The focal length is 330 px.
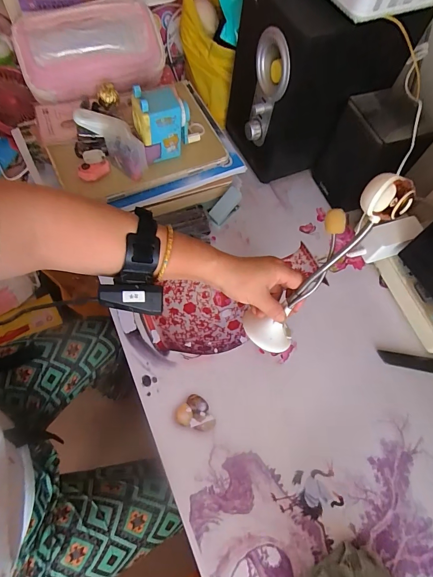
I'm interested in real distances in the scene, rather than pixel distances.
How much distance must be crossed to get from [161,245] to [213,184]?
0.639 feet

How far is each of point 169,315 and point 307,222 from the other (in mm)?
284

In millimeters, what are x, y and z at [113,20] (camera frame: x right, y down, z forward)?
(-151, -386, 490)

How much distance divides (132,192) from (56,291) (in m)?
0.643

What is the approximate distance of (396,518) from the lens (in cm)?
37.9

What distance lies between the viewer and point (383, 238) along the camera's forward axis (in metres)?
0.479

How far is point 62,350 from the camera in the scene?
614mm

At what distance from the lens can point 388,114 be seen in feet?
1.550

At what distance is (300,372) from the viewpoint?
0.453 m

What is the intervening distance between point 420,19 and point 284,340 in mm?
428

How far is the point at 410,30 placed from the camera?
43.5 centimetres

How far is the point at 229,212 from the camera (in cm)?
53.4

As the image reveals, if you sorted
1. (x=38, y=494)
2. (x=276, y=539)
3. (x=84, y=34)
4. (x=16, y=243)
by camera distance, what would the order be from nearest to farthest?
(x=16, y=243) < (x=276, y=539) < (x=38, y=494) < (x=84, y=34)

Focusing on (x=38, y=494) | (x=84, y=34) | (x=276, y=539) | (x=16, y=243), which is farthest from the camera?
(x=84, y=34)

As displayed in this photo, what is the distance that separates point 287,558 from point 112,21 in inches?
29.12

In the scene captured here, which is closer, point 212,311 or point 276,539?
point 276,539

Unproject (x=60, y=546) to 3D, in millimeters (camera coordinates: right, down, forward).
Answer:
(-223, 370, 437)

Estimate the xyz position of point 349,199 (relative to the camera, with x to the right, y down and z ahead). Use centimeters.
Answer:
(22.2, -14.8, 56.7)

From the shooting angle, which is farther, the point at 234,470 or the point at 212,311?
the point at 212,311

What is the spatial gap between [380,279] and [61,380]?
59.1cm

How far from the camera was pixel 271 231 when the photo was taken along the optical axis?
553mm

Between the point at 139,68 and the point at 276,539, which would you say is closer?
the point at 276,539

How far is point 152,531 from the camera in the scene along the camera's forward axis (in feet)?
1.651
